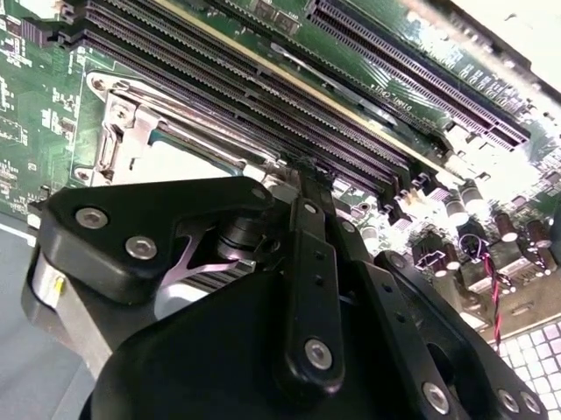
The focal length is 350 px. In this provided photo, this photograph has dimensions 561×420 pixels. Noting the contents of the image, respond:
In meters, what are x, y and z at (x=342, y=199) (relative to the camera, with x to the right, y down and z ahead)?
(0.030, -0.004, 0.165)

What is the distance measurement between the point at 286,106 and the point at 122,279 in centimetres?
9.0

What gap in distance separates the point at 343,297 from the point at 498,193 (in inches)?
3.96

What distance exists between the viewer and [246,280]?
83 mm

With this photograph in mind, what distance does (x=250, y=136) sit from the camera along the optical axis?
0.472 feet

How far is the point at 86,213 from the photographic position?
7.3 cm

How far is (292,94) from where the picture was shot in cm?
12.8

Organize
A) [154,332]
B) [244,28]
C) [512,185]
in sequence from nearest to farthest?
[154,332]
[244,28]
[512,185]

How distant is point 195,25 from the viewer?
4.51 inches

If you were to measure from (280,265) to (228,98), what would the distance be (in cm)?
7.2

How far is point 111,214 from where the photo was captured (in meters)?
0.076

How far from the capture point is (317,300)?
7.5 centimetres

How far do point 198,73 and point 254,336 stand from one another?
98 mm

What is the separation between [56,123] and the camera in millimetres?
154

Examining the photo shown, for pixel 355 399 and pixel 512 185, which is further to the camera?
pixel 512 185

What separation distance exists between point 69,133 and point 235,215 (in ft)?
0.343

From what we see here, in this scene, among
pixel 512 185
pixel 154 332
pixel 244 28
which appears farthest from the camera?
pixel 512 185

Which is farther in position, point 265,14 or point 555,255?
point 555,255

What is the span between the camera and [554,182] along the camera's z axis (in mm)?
143

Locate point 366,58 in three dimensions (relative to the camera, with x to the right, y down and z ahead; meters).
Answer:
(0.028, -0.047, 0.109)

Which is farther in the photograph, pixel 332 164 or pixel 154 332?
pixel 332 164

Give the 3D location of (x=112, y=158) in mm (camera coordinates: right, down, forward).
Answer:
(-76, -23, 157)

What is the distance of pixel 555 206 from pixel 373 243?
0.080 m
